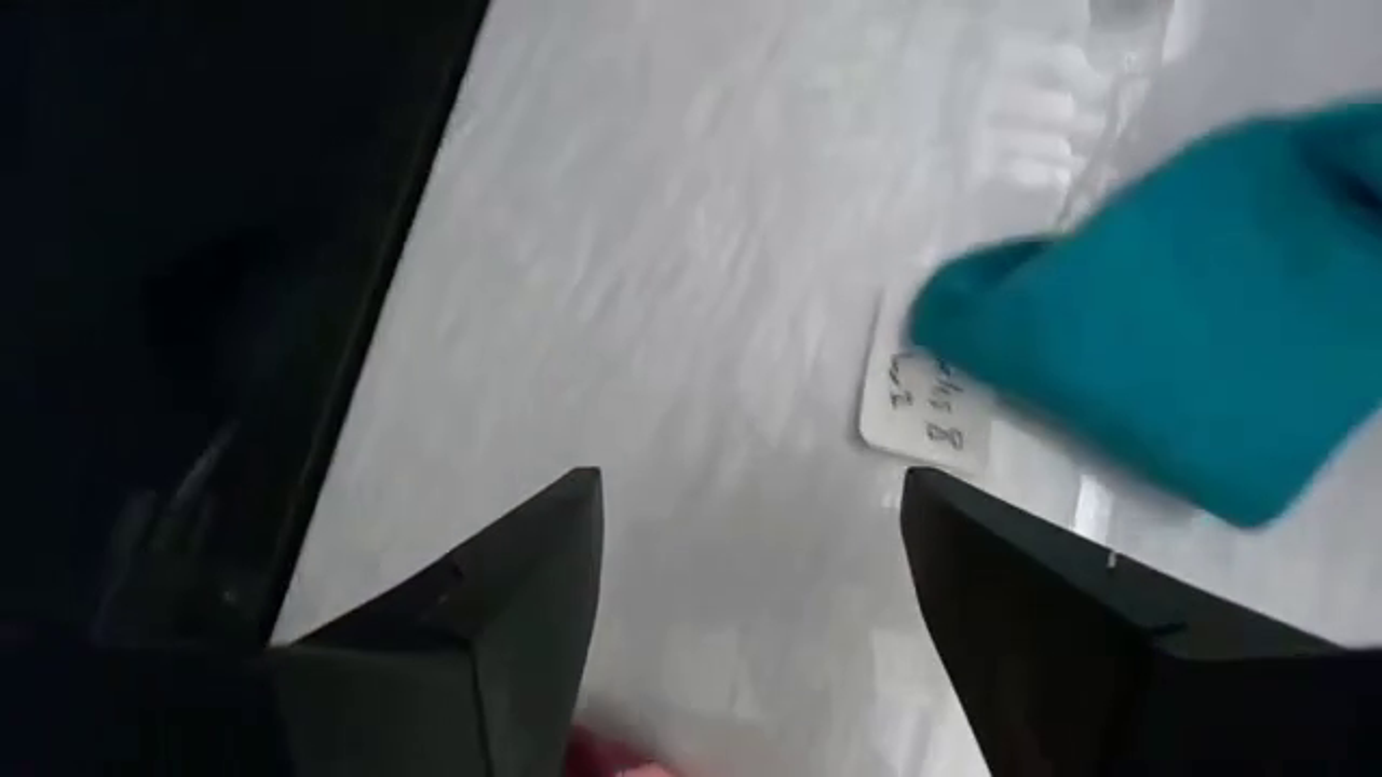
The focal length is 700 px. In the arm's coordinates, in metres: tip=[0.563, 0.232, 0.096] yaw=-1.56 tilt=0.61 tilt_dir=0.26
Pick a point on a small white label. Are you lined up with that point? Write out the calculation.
Small white label: at (929, 404)
Spot straight below the gripper: (781, 525)
Error right in the picture ≈ 0.041 m
Error up in the picture ≈ 0.033 m
Picture right, in the arm's axes = (cos(yaw), sin(yaw)) = (cos(-1.56), sin(-1.56)) = (0.011, -1.000)
Picture up, in the arm's axes = (-sin(yaw), cos(yaw)) = (1.000, 0.011)
Move = error right × picture right + error up × picture up = 0.041 × (0.011, -1.000) + 0.033 × (1.000, 0.011) = (0.033, -0.041) m
Target = tip + move = (0.563, 0.232) + (0.033, -0.041) = (0.596, 0.191) m
Distance to move = √(0.033² + (-0.041)²) = 0.053 m
Lined up (within 0.02 m)? 0.053 ≥ 0.02, so no
